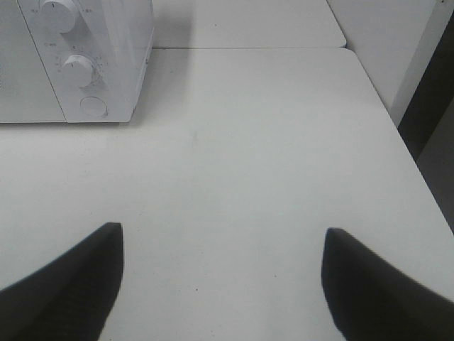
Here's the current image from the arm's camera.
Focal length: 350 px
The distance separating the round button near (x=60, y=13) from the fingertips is 34.9 centimetres.
